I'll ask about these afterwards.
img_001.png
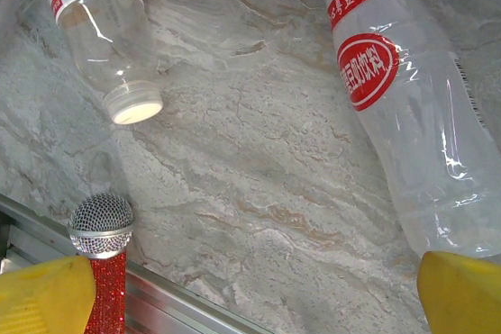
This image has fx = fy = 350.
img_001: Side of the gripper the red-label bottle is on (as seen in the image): right
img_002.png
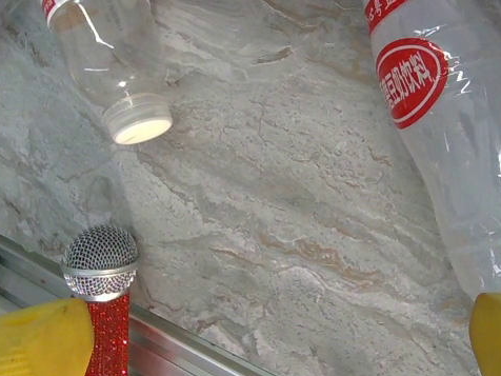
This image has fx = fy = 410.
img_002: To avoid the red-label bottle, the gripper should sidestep left.
